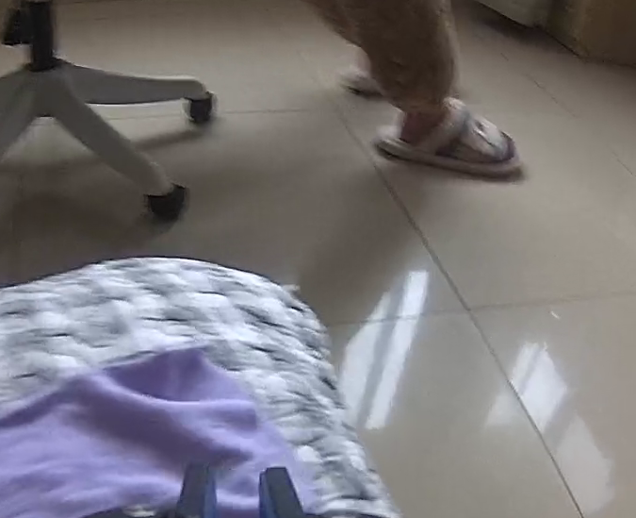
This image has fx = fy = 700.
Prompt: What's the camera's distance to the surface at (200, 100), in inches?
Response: 48.1 in.

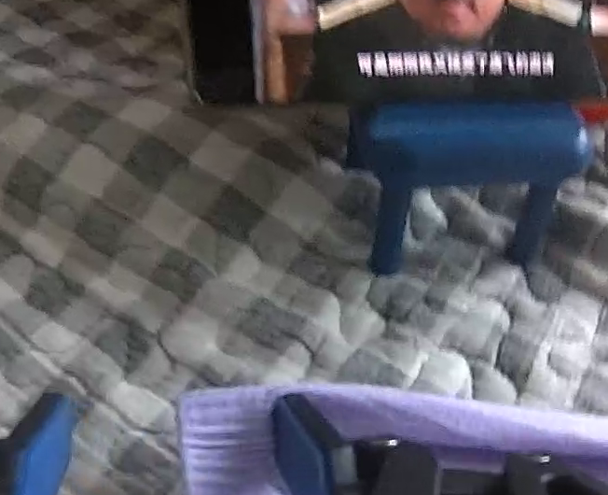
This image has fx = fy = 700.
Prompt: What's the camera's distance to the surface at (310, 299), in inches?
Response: 9.0 in.

